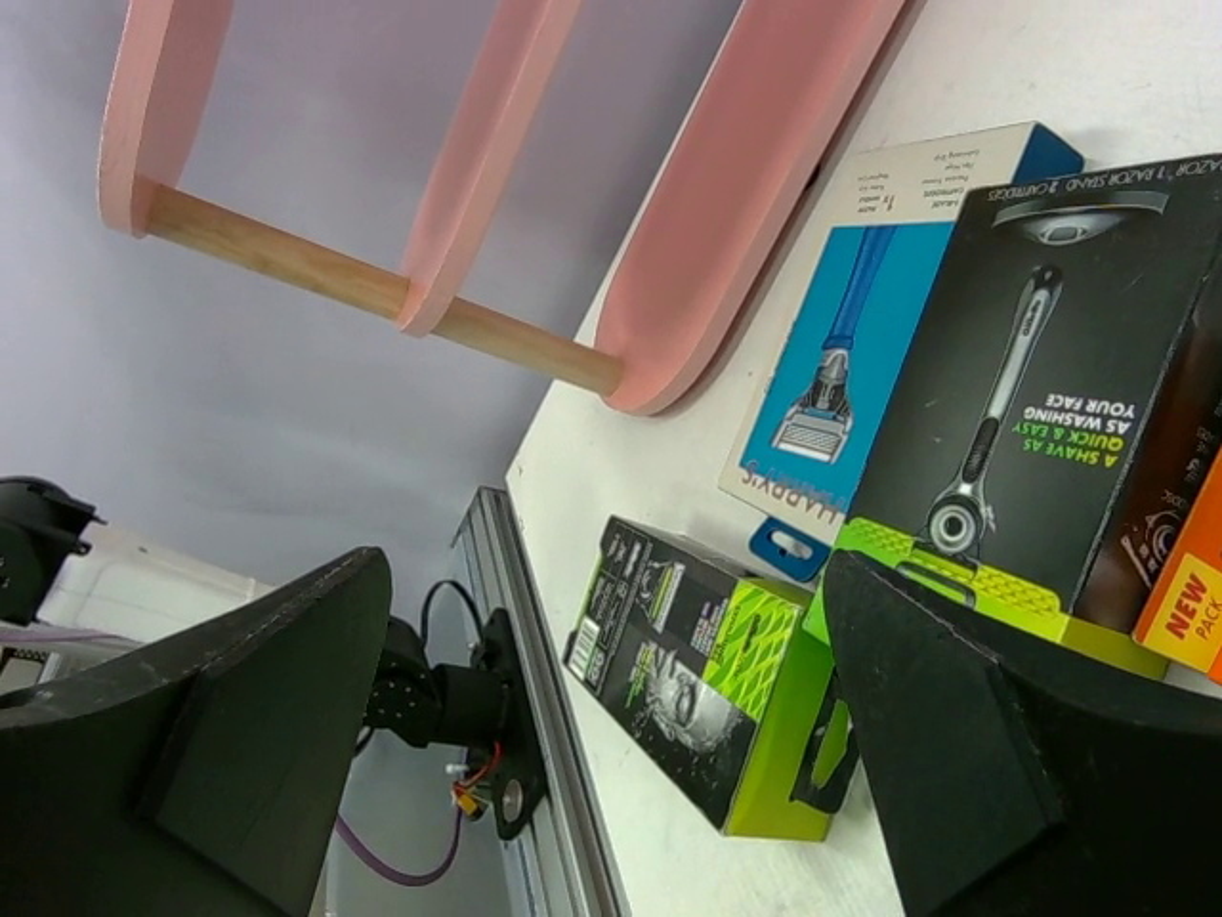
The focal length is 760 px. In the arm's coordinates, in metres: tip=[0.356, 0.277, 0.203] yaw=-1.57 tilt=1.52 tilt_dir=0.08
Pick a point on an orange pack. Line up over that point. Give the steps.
Orange pack: pixel (1180, 619)
Spot straight below the gripper: (1028, 674)
Offset right in the image ≈ 0.032 m
Offset up in the image ≈ 0.012 m
Image right, in the arm's axes = (cos(yaw), sin(yaw)) = (cos(-1.57), sin(-1.57)) = (0.001, -1.000)
Image up, in the arm's axes = (-sin(yaw), cos(yaw)) = (1.000, 0.001)
Move = offset right × image right + offset up × image up = 0.032 × (0.001, -1.000) + 0.012 × (1.000, 0.001) = (0.012, -0.032) m
Target = tip + move = (0.356, 0.277) + (0.012, -0.032) = (0.368, 0.245) m
Length of the move = √(0.012² + (-0.032)²) = 0.034 m
Lined up to begin with (within 0.02 m)? 0.034 ≥ 0.02, so no
